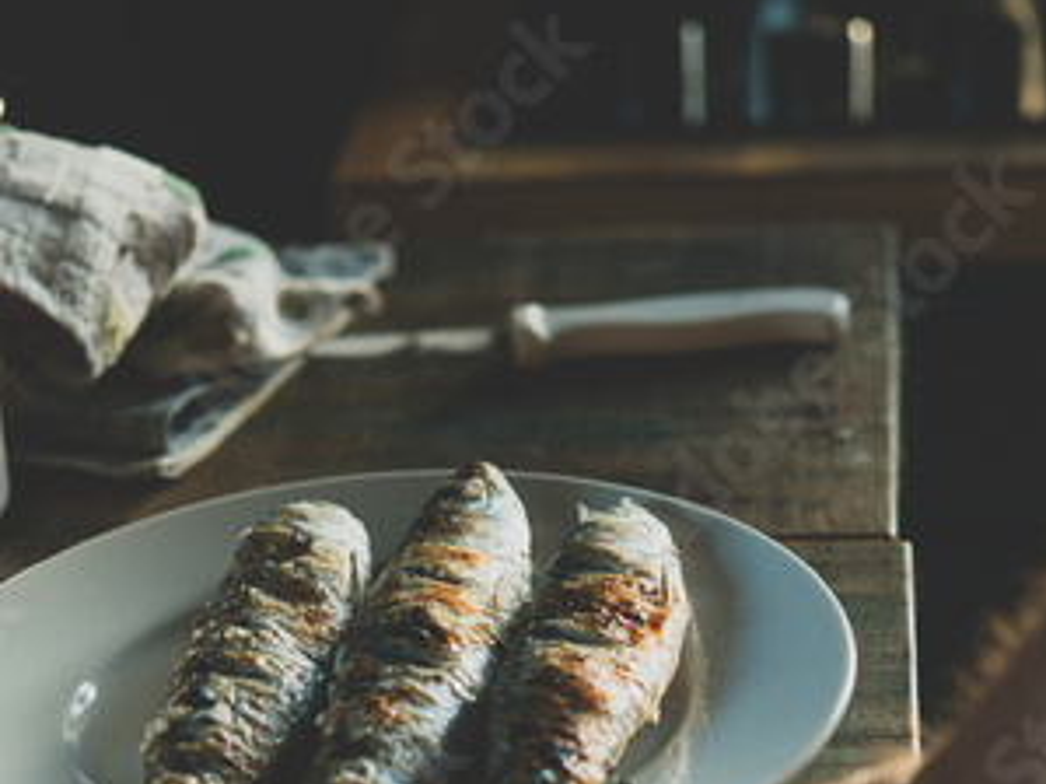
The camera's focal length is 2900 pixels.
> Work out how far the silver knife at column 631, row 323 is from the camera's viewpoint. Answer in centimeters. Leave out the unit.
92.1
